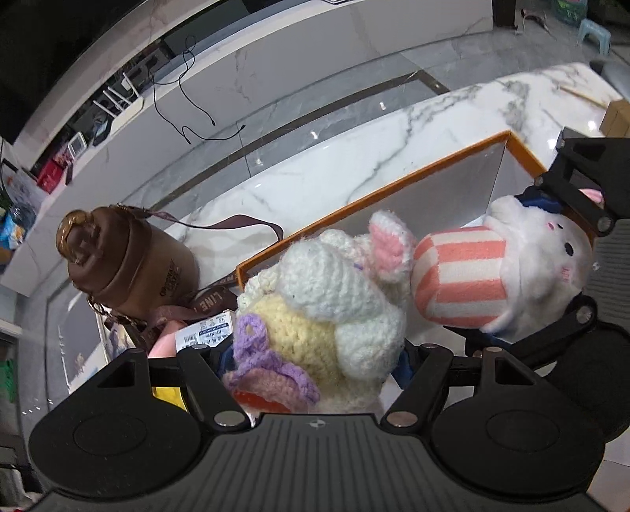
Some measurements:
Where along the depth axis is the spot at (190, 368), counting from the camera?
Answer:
8.1cm
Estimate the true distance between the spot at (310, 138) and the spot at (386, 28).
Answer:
63.3cm
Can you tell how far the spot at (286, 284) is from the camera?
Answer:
8.4cm
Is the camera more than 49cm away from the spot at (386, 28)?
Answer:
yes
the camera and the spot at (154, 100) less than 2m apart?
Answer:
yes
